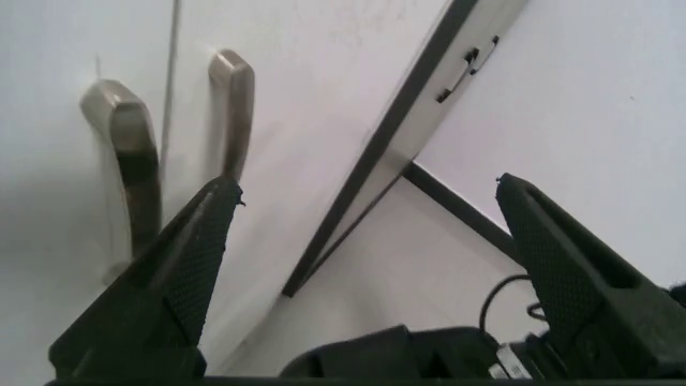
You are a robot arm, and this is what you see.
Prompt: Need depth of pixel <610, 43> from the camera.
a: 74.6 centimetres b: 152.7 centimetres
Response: a

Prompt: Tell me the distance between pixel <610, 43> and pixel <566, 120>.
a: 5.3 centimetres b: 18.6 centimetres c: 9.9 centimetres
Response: b

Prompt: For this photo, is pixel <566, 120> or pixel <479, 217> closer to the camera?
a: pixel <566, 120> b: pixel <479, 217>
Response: a

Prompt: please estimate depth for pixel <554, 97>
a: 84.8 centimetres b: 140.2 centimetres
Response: a

